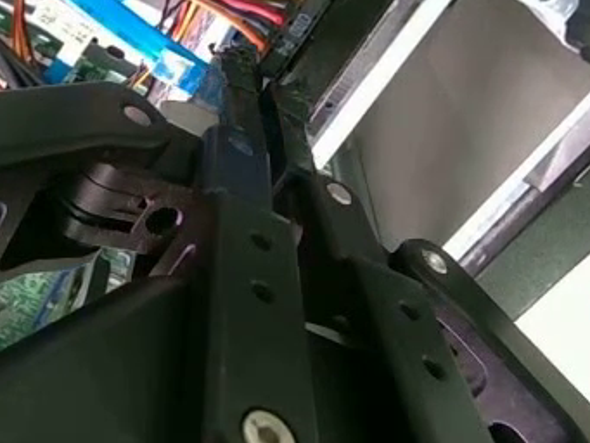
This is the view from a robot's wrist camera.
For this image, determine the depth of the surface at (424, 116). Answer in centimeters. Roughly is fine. 27 cm
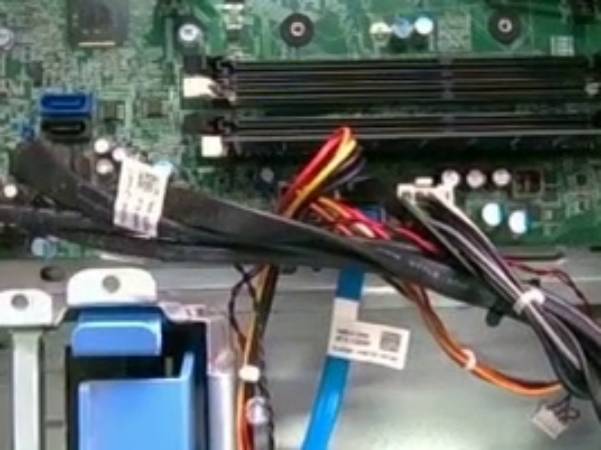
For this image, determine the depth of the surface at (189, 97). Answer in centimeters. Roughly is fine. 30 cm
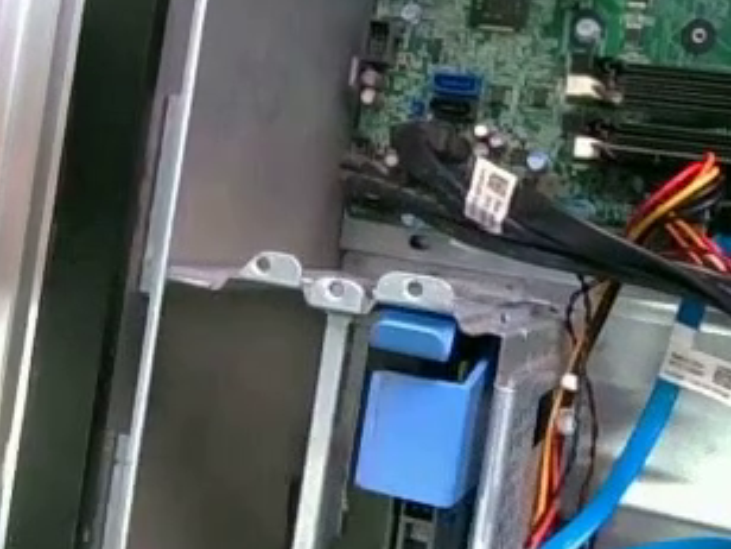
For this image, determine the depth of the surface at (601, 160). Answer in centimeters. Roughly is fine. 32 cm
